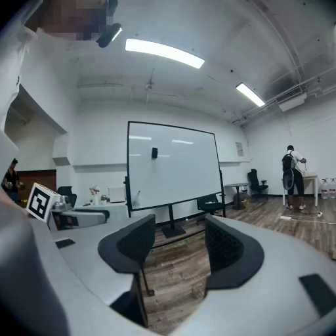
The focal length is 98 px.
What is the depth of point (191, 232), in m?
1.84
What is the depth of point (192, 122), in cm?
289.5
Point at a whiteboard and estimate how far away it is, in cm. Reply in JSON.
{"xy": [172, 164], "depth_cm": 111.2}
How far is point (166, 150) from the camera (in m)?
1.11
